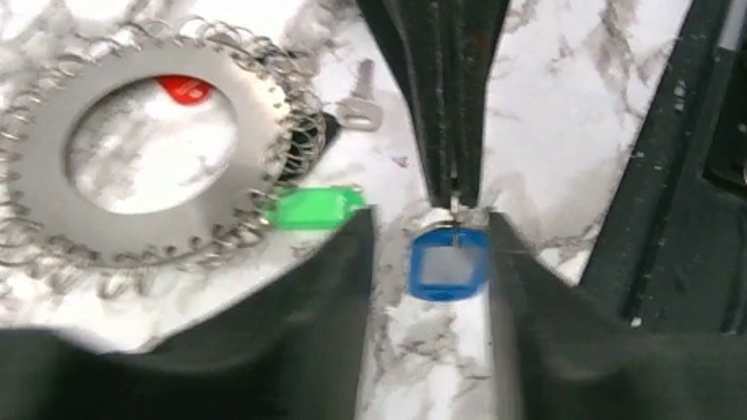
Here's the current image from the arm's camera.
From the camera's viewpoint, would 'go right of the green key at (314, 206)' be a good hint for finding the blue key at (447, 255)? Yes
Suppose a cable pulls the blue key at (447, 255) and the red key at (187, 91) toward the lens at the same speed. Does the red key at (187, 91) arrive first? No
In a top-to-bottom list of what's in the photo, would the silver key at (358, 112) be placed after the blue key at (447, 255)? No
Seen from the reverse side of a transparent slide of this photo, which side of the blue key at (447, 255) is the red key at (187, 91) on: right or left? Right
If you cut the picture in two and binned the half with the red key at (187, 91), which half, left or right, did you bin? Left
